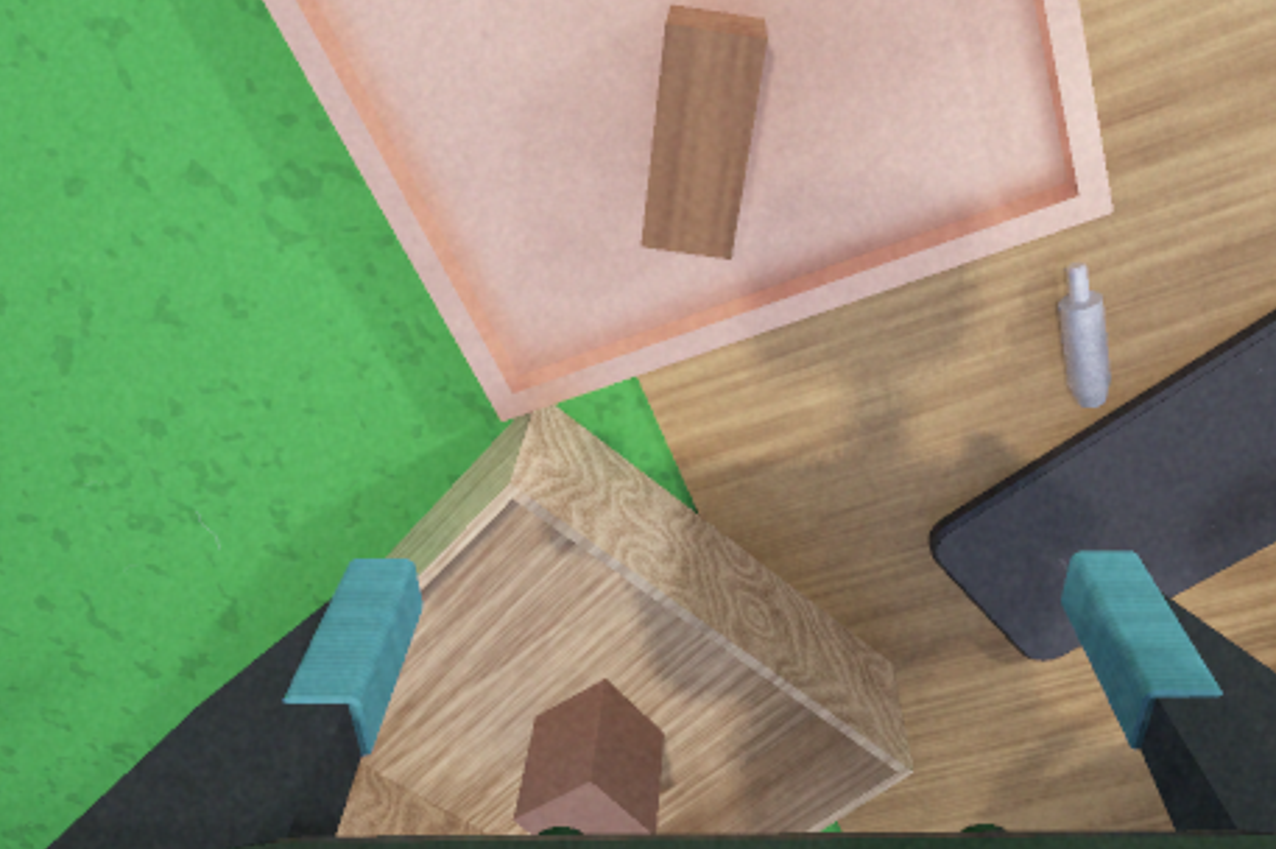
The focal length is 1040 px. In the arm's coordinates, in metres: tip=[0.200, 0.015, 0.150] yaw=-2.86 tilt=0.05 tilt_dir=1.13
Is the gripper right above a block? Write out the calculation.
Block: pixel (702, 129)
Going straight down, the gripper lands at: (738, 199)
Error right in the picture ≈ -0.009 m
Error up in the picture ≈ 0.024 m
Picture right, in the arm's axes = (cos(yaw), sin(yaw)) = (cos(-2.86), sin(-2.86)) = (-0.961, -0.278)
Picture up, in the arm's axes = (-sin(yaw), cos(yaw)) = (0.278, -0.961)
Move = error right * picture right + error up * picture up = -0.009 * (-0.961, -0.278) + 0.024 * (0.278, -0.961) = (0.015, -0.021) m
Goal = tip + move = (0.200, 0.015) + (0.015, -0.021) = (0.215, -0.006) m
Distance to move = sqrt(0.015^2 + (-0.021)^2) = 0.026 m
Lined up (within 0.02 m)? 0.026 >= 0.02, so no
